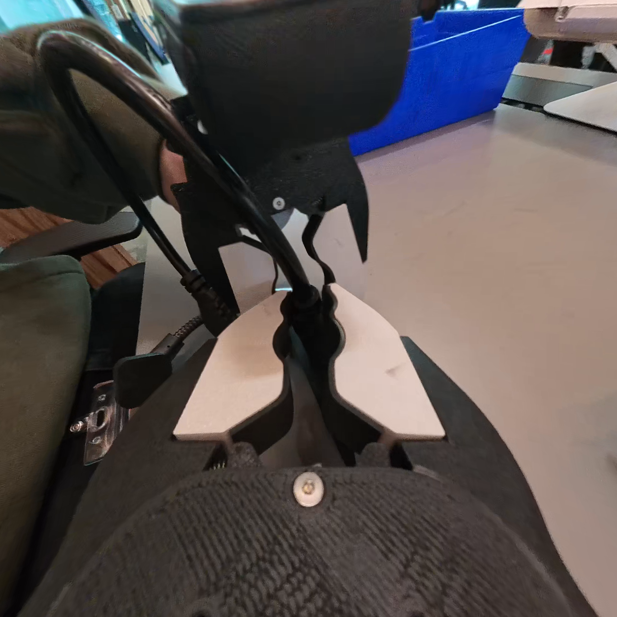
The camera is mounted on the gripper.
(1) Is it more than 80 centimetres from the camera to the chair armrest located at (76, 233)? (Y/N)
Solution: N
(2) Work out how far the spot at (508, 411) is from the blue bin located at (451, 83).
Solution: Approximately 42.5 centimetres
(3) Check whether the black plug located at (143, 377) lies at a greater depth than the grey table located at (484, 267). (Y/N)
Solution: N
(4) From this vantage point, how far off is the blue bin located at (451, 83)?
Solution: Approximately 35.3 centimetres
(5) How far does the camera sit from the spot at (154, 545)?
Solution: Approximately 4.3 centimetres
